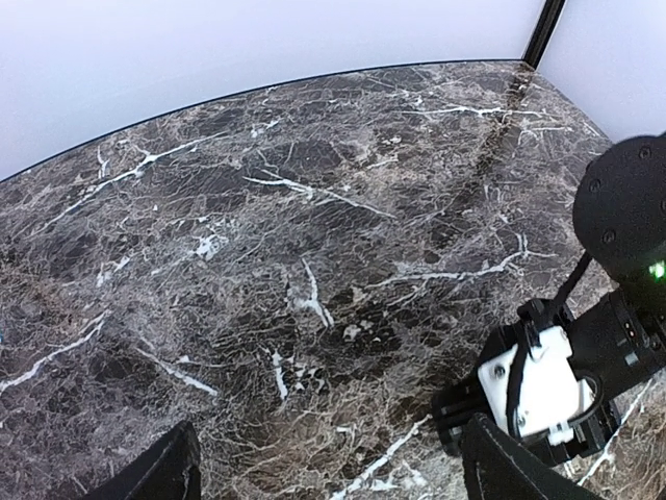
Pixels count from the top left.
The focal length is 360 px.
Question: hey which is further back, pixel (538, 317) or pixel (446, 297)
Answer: pixel (446, 297)

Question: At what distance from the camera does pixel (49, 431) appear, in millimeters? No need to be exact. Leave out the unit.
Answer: 225

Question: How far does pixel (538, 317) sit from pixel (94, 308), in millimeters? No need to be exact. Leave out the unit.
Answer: 365

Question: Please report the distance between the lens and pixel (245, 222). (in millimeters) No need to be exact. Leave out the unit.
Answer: 352

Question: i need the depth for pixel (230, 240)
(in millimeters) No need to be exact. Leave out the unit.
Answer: 340

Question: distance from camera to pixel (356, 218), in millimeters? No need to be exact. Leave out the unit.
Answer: 361

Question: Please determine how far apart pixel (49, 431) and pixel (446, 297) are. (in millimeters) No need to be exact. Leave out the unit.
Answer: 391

